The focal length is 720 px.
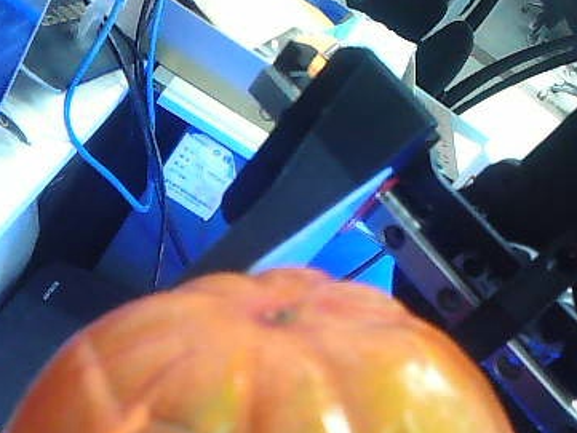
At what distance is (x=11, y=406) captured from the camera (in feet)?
2.249

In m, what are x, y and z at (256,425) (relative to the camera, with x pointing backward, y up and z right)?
(-0.080, -0.023, -0.003)

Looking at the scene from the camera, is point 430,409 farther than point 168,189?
No

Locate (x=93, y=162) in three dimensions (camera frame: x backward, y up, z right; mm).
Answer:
(-615, 46, -162)

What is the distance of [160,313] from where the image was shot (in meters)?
0.094

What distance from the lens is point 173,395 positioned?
82 mm

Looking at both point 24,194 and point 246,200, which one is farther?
point 24,194

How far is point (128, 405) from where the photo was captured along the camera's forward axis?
0.271 ft

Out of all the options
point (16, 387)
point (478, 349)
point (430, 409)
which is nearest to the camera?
point (430, 409)

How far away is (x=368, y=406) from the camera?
81 mm

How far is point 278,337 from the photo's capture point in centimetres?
8.9

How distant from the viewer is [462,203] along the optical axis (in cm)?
17.9

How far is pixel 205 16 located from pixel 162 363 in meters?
0.681

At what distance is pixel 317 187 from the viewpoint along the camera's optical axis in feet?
0.476

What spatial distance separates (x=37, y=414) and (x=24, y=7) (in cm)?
27.6

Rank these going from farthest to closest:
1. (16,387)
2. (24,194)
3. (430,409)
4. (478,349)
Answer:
(16,387)
(24,194)
(478,349)
(430,409)

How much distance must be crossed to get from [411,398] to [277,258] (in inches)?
2.08

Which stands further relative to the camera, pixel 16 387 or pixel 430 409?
pixel 16 387

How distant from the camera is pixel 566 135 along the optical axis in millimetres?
172

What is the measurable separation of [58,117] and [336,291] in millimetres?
548

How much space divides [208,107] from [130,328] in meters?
0.661

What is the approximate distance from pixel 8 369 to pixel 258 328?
2.231ft

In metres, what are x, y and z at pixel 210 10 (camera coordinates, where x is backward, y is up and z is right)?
(-0.721, 0.205, -0.077)
